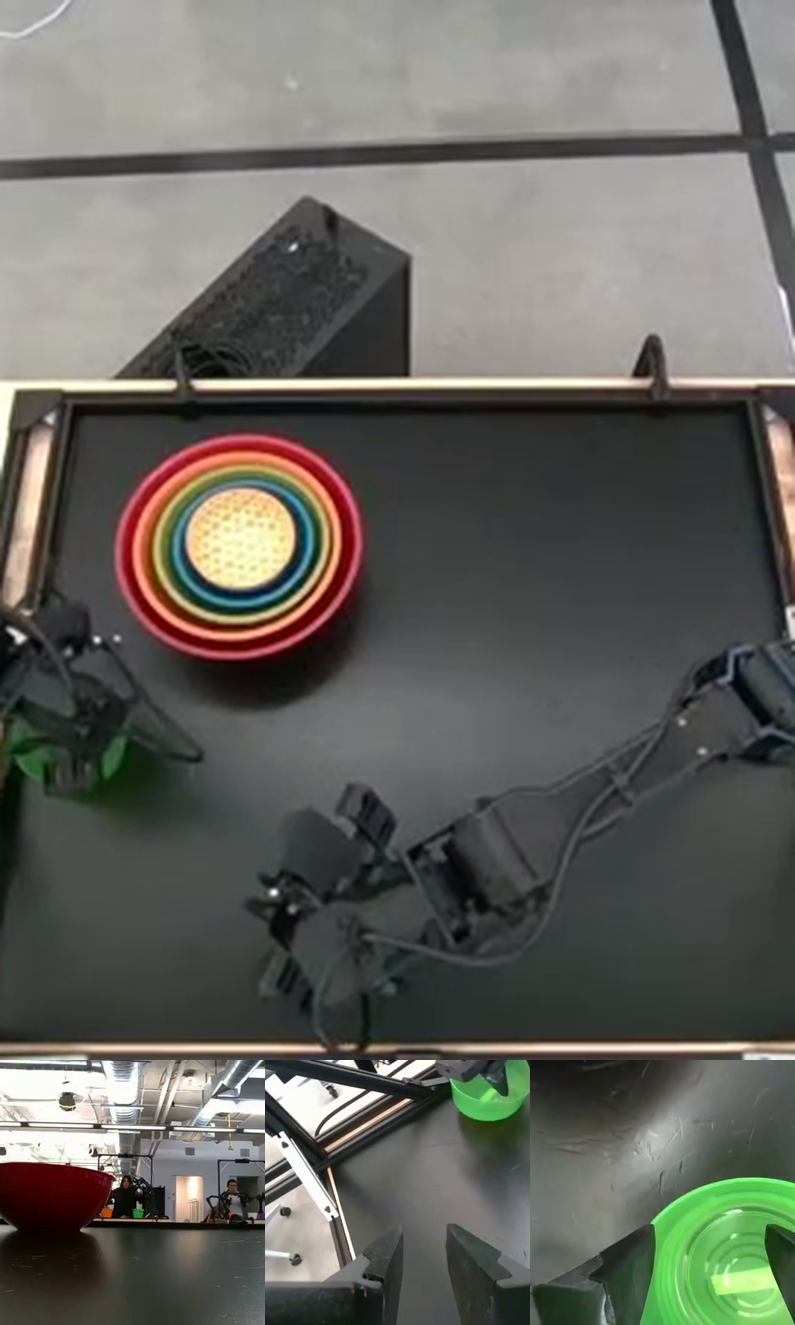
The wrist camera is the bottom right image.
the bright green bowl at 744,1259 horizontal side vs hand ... Right.
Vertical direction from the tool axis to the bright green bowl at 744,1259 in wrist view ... Down.
